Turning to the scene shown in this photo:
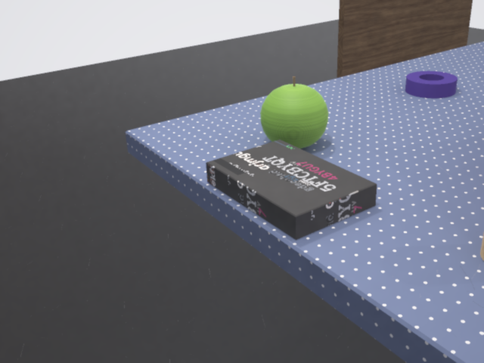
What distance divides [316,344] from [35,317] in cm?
89.7

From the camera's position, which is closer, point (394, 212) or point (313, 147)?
point (394, 212)

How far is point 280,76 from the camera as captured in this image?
420.4cm

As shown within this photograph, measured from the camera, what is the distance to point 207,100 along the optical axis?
374.8 centimetres

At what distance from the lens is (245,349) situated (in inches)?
63.72

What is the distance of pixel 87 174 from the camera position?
276.8 centimetres

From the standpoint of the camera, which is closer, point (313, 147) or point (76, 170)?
point (313, 147)

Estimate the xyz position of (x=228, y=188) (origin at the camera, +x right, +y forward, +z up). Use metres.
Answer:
(-0.012, 0.499, -0.006)

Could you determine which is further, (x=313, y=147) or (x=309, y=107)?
(x=313, y=147)

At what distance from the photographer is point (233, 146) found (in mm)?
609

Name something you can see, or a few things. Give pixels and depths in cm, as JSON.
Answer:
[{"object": "box", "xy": [291, 187], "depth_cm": 46.6}]

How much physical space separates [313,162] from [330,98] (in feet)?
0.85

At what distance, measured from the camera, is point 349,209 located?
45.6 centimetres

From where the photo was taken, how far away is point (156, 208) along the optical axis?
241.7 centimetres

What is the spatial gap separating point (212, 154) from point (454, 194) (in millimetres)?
243

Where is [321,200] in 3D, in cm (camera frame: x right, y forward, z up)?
(6.3, 44.2, -1.5)

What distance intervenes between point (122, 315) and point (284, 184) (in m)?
1.44

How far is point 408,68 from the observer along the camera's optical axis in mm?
861
